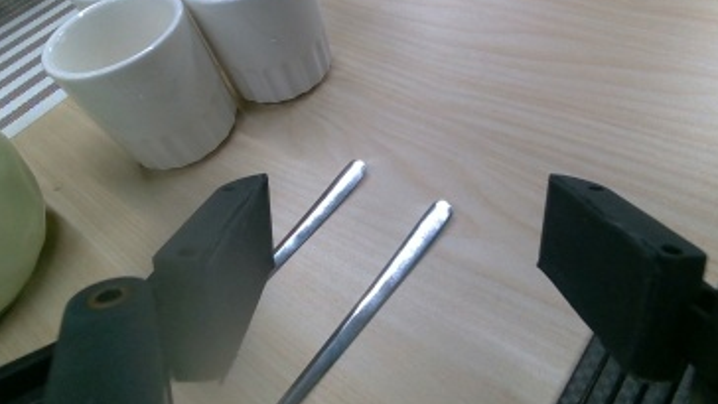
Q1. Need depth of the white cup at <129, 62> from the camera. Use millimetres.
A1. 170

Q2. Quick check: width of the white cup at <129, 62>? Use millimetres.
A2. 58

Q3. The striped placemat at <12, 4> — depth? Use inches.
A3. 14.8

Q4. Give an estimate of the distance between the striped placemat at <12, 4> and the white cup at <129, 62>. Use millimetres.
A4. 318

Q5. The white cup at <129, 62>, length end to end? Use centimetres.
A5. 8.5

